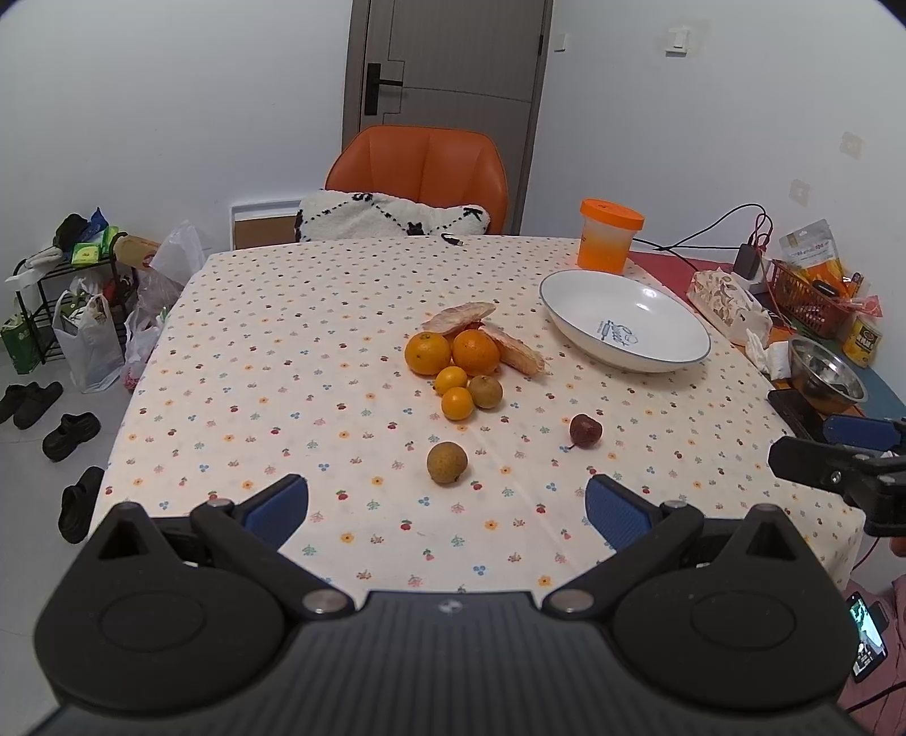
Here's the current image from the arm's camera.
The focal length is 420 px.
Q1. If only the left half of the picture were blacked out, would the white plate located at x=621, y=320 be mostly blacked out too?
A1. no

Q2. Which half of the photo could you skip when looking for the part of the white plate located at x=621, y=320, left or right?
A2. left

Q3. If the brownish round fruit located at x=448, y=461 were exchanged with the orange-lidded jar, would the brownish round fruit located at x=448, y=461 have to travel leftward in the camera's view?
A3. no

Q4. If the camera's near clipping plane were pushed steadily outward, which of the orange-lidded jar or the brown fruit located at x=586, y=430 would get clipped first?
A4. the brown fruit

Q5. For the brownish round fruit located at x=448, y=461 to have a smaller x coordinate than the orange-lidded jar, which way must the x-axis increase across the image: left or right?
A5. right

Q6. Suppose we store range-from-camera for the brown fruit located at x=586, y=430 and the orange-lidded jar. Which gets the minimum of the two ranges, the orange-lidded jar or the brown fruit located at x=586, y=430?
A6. the brown fruit

